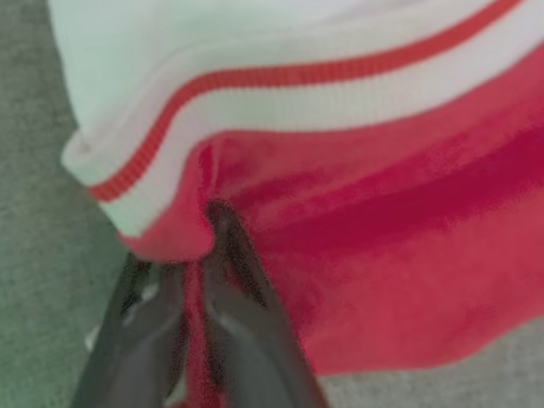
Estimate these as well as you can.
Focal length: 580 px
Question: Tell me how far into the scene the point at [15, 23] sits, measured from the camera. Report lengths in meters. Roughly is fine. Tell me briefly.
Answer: Seen from the camera, the point at [15, 23] lies at a depth of 0.08m.

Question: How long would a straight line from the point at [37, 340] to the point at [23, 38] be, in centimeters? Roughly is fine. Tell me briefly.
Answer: The 3D distance between the point at [37, 340] and the point at [23, 38] comes to 5cm.

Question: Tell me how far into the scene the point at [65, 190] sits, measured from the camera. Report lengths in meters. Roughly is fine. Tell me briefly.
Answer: The distance from the camera to the point at [65, 190] is 0.09m.

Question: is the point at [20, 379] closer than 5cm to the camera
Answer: No.

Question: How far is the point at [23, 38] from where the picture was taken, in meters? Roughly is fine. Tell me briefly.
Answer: The camera sees the point at [23, 38] at a depth of 0.08m.

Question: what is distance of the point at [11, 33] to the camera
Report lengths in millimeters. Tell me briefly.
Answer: The estimated depth of the point at [11, 33] from the camera is 79mm.

